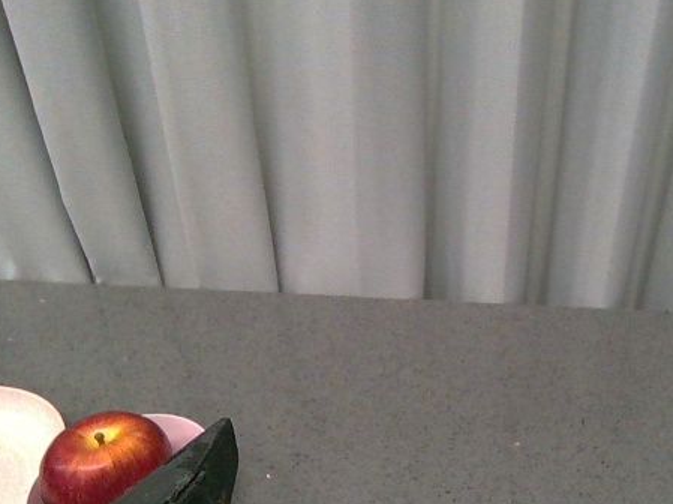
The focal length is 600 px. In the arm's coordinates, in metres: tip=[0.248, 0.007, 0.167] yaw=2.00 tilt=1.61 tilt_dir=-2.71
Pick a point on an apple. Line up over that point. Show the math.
Apple: at (99, 456)
Going straight down, the gripper lands: below the image
Error right in the image ≈ -0.220 m
Error up in the image ≈ 0.211 m
Image right, in the arm's axes = (cos(yaw), sin(yaw)) = (cos(2.00), sin(2.00)) = (-0.416, 0.909)
Image up, in the arm's axes = (-sin(yaw), cos(yaw)) = (-0.909, -0.416)
Move = error right × image right + error up × image up = -0.220 × (-0.416, 0.909) + 0.211 × (-0.909, -0.416) = (-0.100, -0.288) m
Target = tip + move = (0.248, 0.007) + (-0.100, -0.288) = (0.148, -0.281) m
Distance to move = √((-0.100)² + (-0.288)²) = 0.305 m
Lined up to begin with (within 0.02 m)? 0.305 ≥ 0.02, so no
